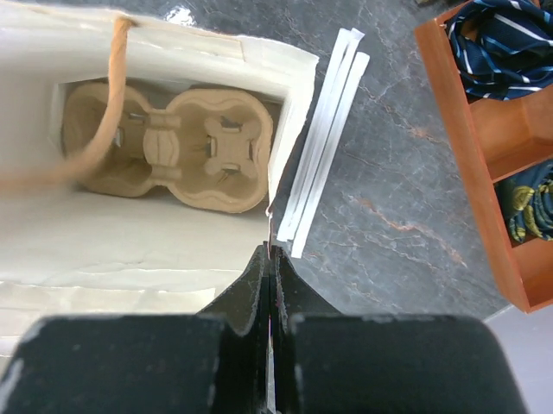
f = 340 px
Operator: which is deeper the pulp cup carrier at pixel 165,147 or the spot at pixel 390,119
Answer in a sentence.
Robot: Of the pulp cup carrier at pixel 165,147 and the spot at pixel 390,119, the more distant from the viewpoint is the spot at pixel 390,119.
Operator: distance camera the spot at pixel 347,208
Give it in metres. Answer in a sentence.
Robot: From the lens, the spot at pixel 347,208 is about 0.40 m away.
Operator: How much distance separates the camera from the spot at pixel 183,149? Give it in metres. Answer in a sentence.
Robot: The scene depth at the spot at pixel 183,149 is 0.31 m.
